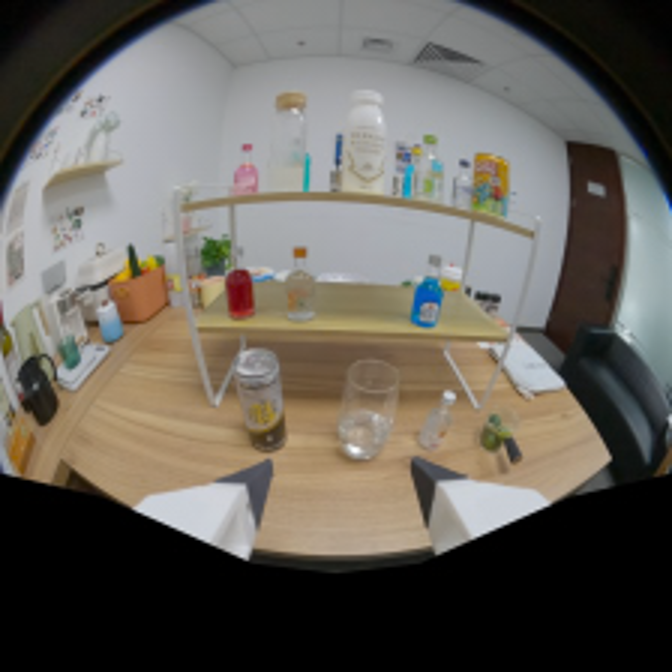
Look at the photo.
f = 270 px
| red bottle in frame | 1 |
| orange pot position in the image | [139, 292] |
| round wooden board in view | 0 |
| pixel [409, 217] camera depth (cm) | 191.1 |
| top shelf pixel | [376, 199] |
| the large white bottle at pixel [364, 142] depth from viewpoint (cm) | 23.2 |
